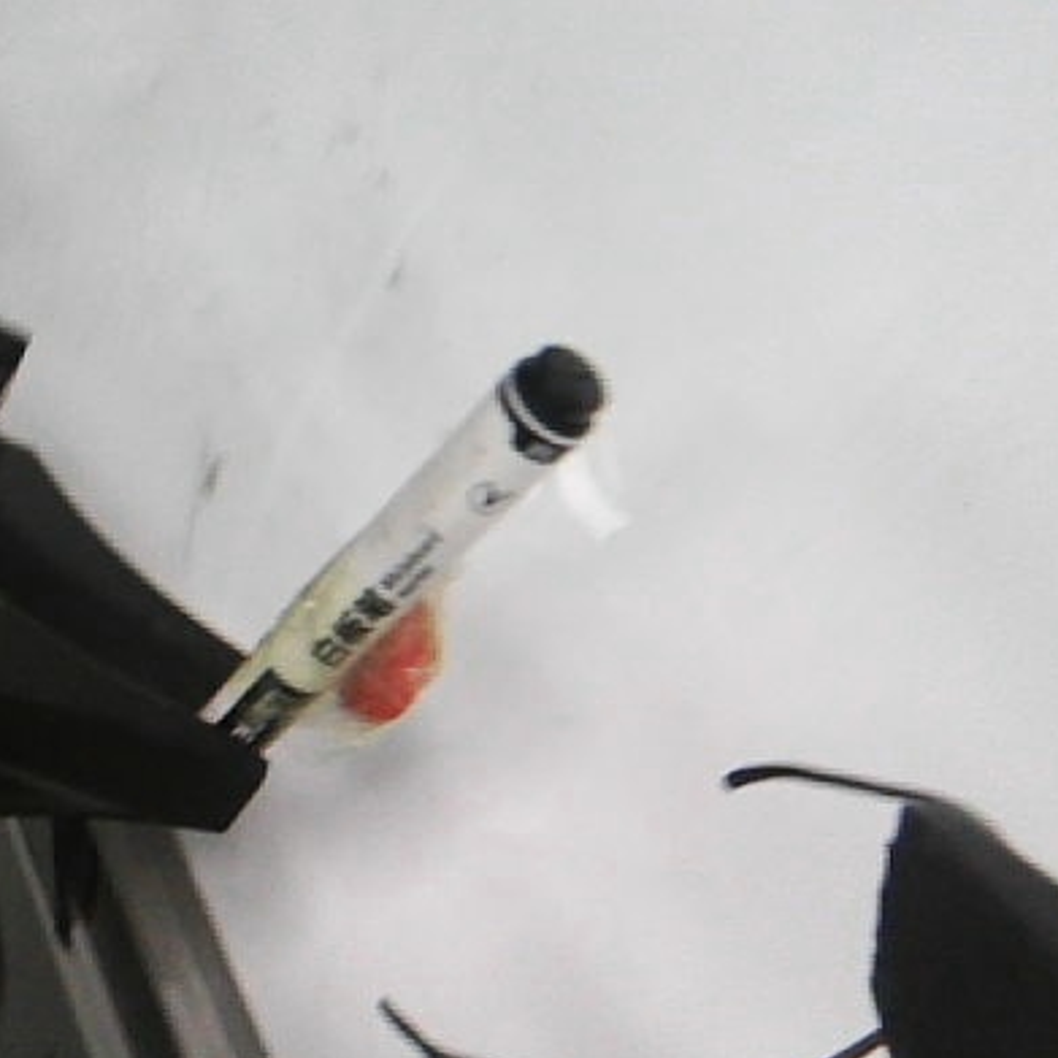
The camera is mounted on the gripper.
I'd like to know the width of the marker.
1.4 centimetres.
